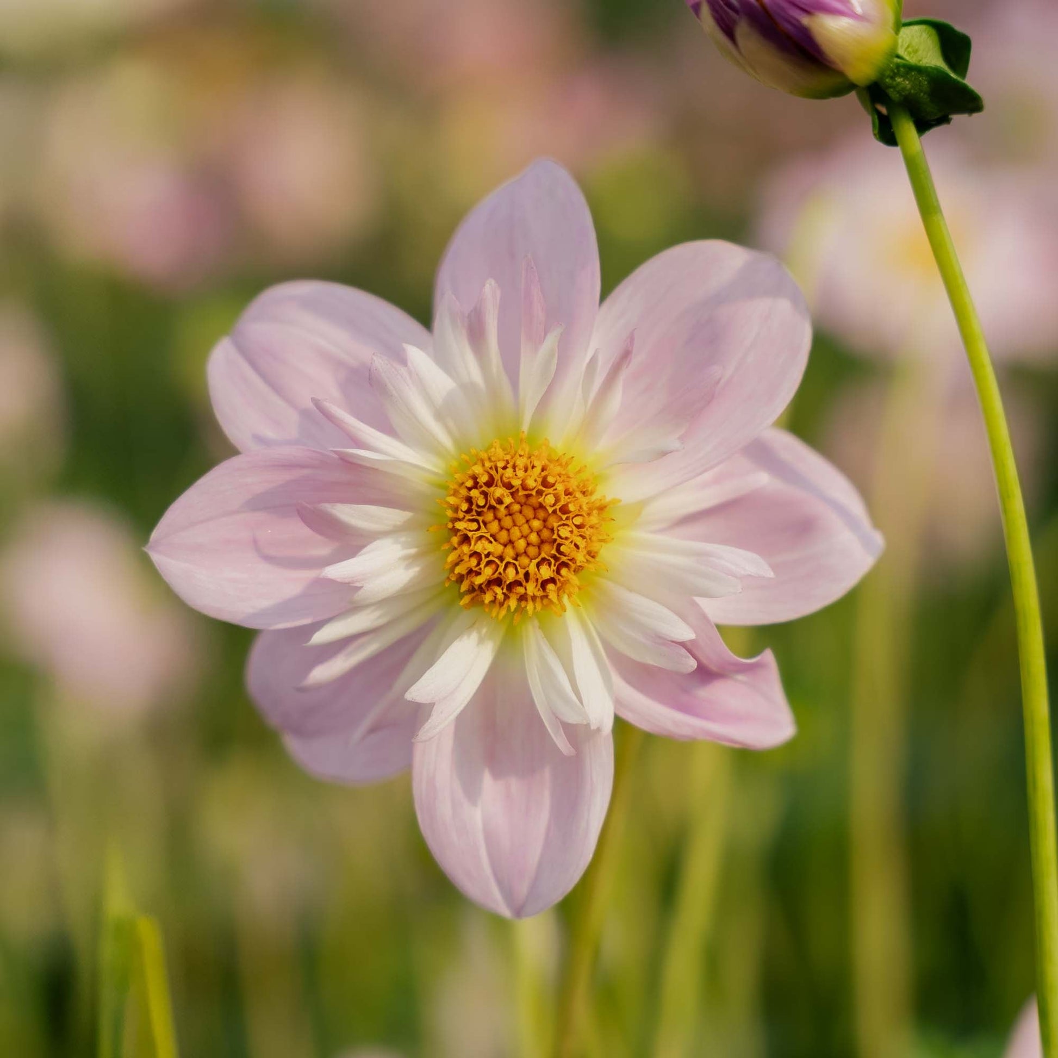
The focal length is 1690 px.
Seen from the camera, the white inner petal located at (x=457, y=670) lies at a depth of 0.207 metres.
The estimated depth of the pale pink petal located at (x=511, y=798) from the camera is 0.213 metres.
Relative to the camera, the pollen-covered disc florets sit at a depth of 0.219 metres.
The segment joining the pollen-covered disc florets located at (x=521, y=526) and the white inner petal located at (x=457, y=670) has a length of 0.022 metres.
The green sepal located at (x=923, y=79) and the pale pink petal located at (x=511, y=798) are 0.099 metres apart.
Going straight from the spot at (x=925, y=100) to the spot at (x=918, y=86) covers 0.002 metres.
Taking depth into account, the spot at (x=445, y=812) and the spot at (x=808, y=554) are 0.056 metres apart.
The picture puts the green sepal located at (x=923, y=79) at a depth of 0.188 metres.
